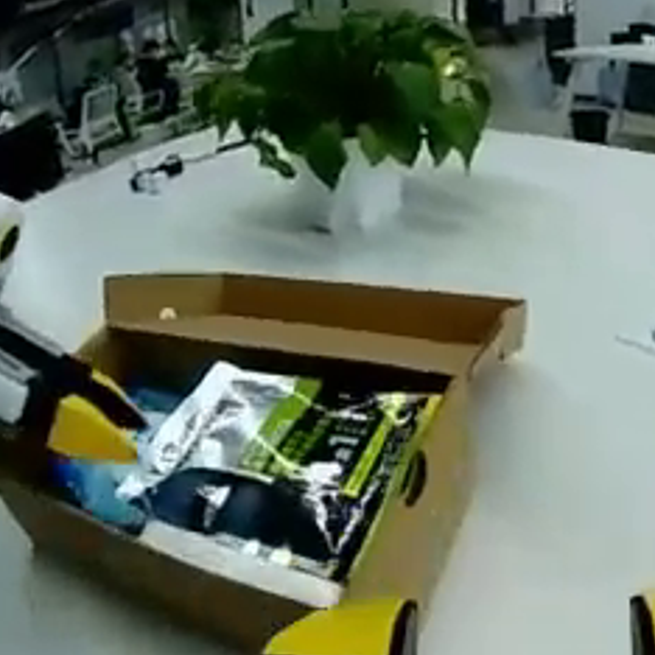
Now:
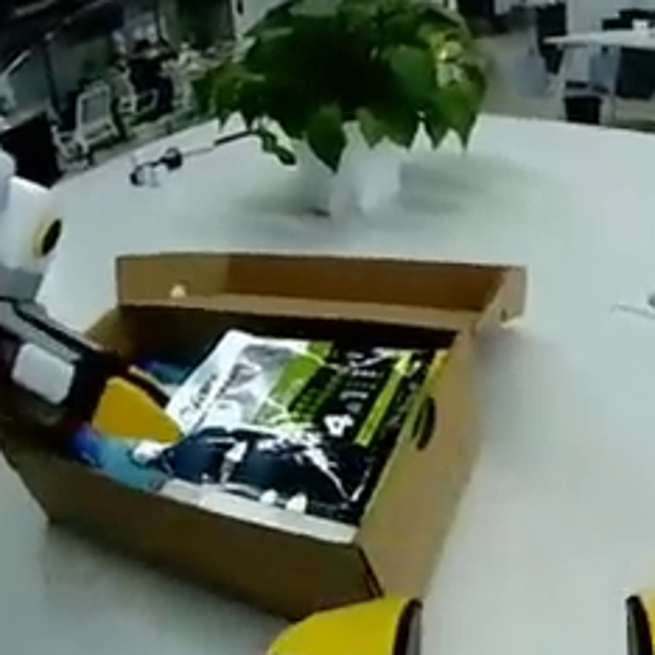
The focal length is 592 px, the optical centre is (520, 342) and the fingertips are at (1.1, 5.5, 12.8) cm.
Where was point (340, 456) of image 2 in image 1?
[326, 507]
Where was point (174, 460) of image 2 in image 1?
[156, 500]
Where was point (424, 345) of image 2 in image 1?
[417, 389]
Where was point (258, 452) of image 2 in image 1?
[242, 497]
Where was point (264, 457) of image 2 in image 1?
[247, 504]
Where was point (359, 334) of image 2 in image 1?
[350, 373]
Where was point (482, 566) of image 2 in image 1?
[476, 611]
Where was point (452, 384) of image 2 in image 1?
[445, 430]
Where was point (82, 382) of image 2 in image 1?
[35, 403]
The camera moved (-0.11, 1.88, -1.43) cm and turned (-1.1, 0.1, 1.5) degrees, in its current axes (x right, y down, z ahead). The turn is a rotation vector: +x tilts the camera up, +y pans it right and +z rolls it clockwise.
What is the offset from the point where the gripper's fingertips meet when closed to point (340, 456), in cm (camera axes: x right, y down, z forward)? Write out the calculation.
Match in image 1: (326, 507)
Lens distortion: too large to triangulate
Estimated depth ≈ 27.5 cm
Right of the camera ≈ -8.8 cm
Down from the camera ≈ 5.6 cm
Offset = (right, down, depth) - fingertips = (-8.8, 5.6, 27.5) - (1.1, 5.5, 12.8) = (-9.9, 0.1, 14.7) cm
Between the fingers? no
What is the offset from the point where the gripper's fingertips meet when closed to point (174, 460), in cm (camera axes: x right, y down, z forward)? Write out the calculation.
Match in image 1: (156, 500)
Lens distortion: too large to triangulate
Estimated depth ≈ 27.6 cm
Right of the camera ≈ -18.7 cm
Down from the camera ≈ 6.4 cm
Offset = (right, down, depth) - fingertips = (-18.7, 6.4, 27.6) - (1.1, 5.5, 12.8) = (-19.8, 0.9, 14.8) cm
Between the fingers? no
